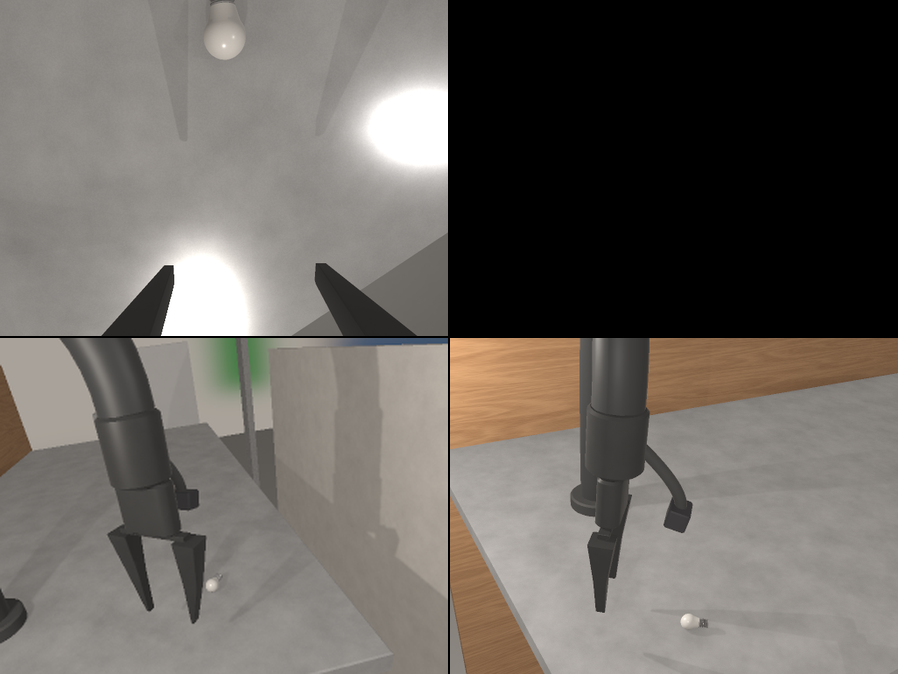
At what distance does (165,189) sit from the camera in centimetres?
15.9

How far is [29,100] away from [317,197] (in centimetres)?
17.1

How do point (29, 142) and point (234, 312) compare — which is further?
point (234, 312)

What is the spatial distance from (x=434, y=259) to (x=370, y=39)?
145.4 centimetres

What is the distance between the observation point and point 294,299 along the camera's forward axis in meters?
0.181

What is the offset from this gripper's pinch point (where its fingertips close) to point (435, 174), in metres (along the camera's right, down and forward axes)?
(0.118, -0.043, 0.040)

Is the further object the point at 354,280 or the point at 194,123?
the point at 354,280

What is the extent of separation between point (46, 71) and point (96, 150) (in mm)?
47

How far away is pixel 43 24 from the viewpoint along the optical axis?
0.445 ft

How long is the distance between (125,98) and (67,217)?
8.0cm

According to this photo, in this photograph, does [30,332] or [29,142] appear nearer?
[29,142]

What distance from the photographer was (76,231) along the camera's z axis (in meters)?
0.164

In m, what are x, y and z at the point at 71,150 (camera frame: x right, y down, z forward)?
(-0.086, -0.010, 0.152)

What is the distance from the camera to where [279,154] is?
0.156m

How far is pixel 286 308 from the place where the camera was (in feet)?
0.599

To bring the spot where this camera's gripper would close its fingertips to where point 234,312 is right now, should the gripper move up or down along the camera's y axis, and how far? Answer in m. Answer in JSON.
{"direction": "down", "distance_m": 0.050}

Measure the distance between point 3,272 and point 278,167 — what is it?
18.2 centimetres

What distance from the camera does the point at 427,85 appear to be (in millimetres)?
149

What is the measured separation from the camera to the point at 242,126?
0.152 metres

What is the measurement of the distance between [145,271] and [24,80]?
0.421 ft

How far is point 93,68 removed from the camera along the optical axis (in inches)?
5.58

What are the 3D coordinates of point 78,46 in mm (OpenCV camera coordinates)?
(-75, -63, 139)

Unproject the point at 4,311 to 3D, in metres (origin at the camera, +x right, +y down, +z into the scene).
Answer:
(-0.143, 0.093, 0.176)

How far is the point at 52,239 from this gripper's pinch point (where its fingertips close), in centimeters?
12.1

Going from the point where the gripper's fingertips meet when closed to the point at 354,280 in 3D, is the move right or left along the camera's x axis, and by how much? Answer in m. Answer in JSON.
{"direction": "right", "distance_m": 0.077}
